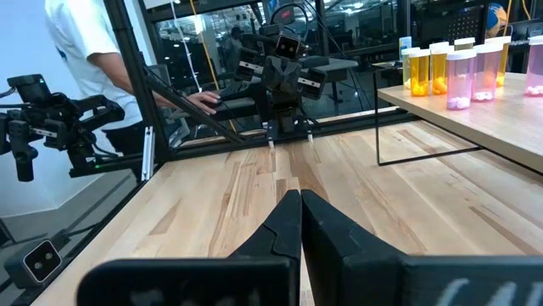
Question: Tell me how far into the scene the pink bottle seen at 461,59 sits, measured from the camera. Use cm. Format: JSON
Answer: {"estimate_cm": 29.9}

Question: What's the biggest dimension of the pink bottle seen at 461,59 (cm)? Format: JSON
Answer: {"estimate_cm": 6.2}

